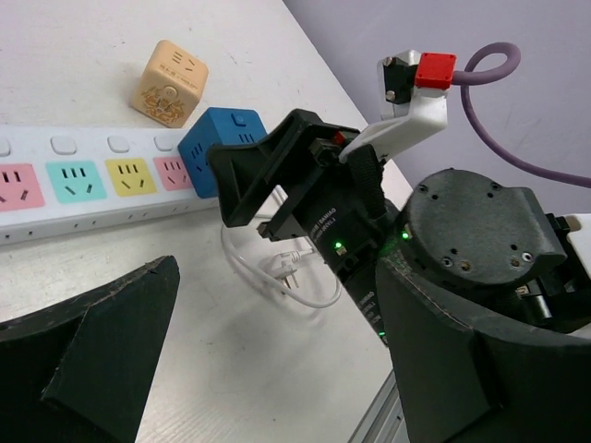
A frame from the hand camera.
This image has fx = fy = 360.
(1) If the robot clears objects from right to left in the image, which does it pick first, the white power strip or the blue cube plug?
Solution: the blue cube plug
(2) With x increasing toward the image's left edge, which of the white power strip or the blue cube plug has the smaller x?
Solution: the blue cube plug
